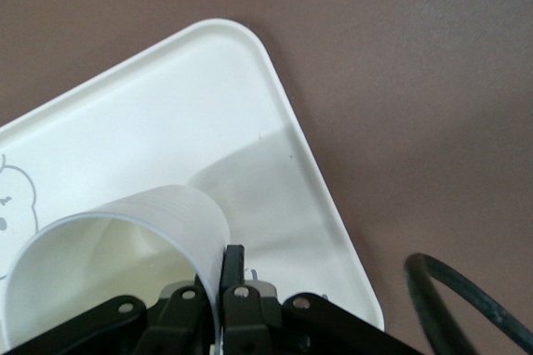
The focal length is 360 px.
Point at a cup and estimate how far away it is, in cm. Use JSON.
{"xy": [142, 243], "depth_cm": 20.2}
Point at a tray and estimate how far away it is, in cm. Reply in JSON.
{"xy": [193, 112], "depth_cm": 22.4}
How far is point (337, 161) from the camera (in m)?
0.21
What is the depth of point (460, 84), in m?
0.20
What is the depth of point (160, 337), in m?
0.09
